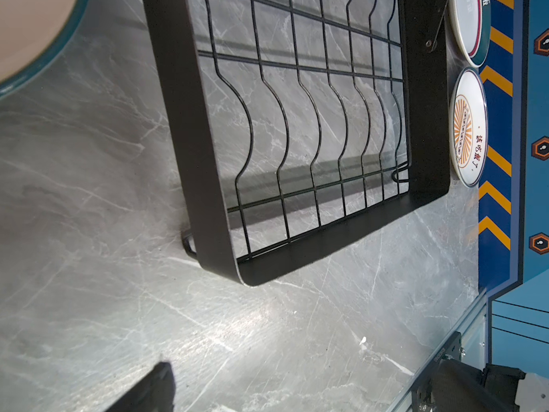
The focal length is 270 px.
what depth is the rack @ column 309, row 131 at 24.5 centimeters
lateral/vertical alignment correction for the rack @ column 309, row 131 right: 0.2 centimeters, up: 4.8 centimeters
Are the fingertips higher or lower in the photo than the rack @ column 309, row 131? lower
